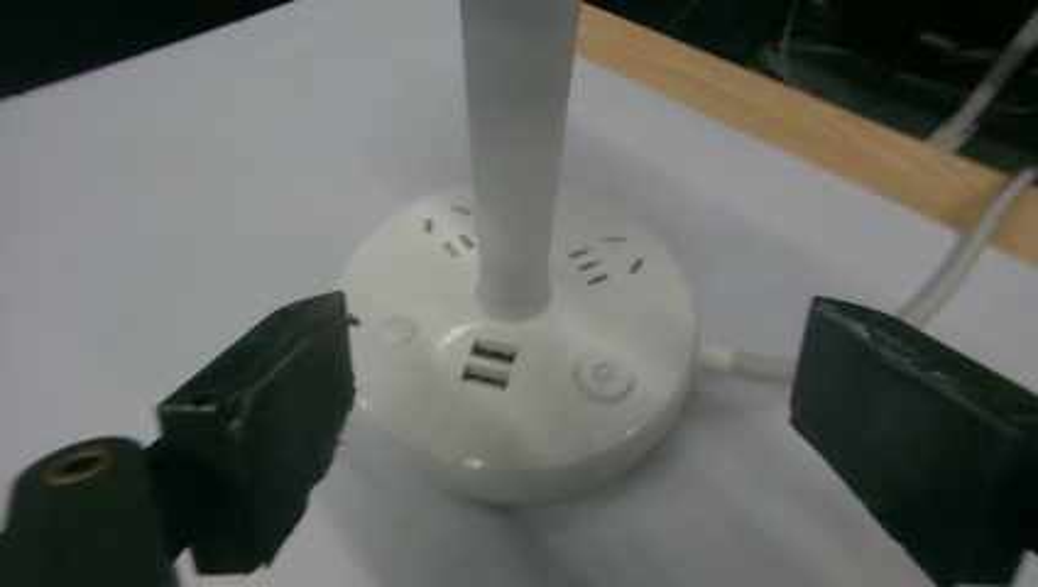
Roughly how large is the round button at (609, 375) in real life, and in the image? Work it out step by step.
Real size ≈ 1.5 cm
Opposite edges: (578, 375), (632, 375)
Size in the image = 632 - 578 = 54 px
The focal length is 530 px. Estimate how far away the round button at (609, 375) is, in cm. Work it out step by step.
Distance = focal length · real size / size in the image = 530 · 1.5 / 54 = 14.7 cm
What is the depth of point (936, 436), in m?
0.066
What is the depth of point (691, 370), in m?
0.158
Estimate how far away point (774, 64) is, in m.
1.436
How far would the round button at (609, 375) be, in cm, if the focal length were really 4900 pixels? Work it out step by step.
Distance = focal length · real size / size in the image = 4900 · 1.5 / 54 = 136.1 cm
